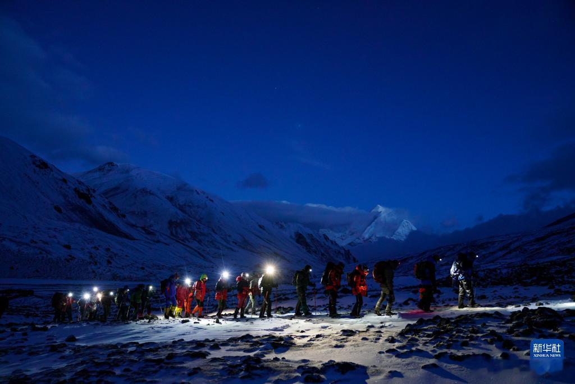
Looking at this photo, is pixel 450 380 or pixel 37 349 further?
pixel 37 349

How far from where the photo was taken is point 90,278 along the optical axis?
76438mm

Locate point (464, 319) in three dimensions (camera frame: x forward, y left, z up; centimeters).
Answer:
(930, -483, -347)

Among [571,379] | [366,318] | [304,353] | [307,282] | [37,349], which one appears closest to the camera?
[571,379]

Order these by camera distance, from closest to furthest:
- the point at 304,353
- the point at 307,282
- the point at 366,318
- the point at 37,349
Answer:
the point at 304,353 → the point at 37,349 → the point at 366,318 → the point at 307,282

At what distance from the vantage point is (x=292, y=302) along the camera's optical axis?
89.8 ft

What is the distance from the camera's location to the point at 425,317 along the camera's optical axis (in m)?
11.8

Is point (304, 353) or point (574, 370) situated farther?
point (304, 353)

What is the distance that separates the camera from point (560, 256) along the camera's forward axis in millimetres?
50531

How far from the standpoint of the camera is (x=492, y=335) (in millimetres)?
7035

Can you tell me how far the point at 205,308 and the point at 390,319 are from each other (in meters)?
21.3

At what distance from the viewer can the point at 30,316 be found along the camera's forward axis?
28.2 metres

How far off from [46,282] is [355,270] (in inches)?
2668

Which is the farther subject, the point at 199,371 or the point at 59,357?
the point at 59,357

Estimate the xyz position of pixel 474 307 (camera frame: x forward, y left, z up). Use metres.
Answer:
(13.49, -7.41, -4.57)

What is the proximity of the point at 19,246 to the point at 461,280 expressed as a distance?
9190cm

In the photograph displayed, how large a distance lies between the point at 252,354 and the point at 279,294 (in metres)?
31.3

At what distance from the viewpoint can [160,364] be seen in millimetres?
7258

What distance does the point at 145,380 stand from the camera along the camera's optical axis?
610 cm

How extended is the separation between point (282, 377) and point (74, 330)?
13130 mm

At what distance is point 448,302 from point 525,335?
12.4m

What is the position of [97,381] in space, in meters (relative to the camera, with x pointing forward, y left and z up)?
(6.06, 3.39, -3.37)

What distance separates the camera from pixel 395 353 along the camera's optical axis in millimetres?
6852
